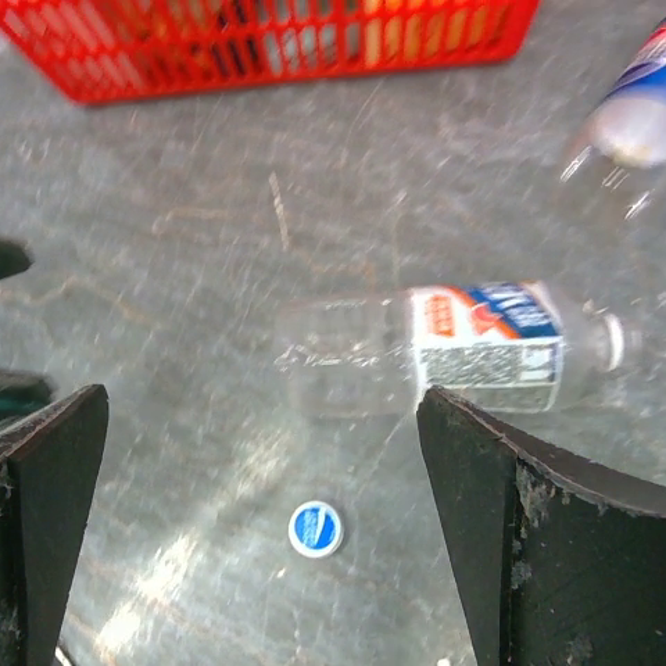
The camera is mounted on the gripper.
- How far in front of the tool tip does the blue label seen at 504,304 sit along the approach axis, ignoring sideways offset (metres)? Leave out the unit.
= 0.109
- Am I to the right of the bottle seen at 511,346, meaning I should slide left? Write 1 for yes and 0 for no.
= 0
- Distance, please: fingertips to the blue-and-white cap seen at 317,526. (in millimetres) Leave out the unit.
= 187
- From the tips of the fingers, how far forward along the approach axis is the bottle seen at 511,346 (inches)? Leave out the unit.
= 3.3
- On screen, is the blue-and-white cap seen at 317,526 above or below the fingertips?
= below
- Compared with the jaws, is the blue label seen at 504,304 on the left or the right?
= right
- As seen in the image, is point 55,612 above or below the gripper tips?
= below
